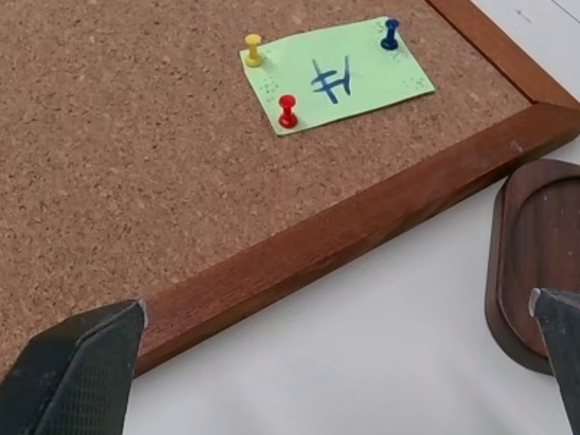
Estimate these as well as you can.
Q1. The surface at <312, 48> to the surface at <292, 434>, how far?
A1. That's roughly 16.6 cm.

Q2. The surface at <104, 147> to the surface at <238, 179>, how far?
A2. That's roughly 5.5 cm.

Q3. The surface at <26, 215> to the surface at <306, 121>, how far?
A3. That's roughly 11.4 cm.

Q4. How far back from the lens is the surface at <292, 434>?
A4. 17.7 cm, roughly.

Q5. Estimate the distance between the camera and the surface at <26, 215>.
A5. I'd estimate 20.5 cm.

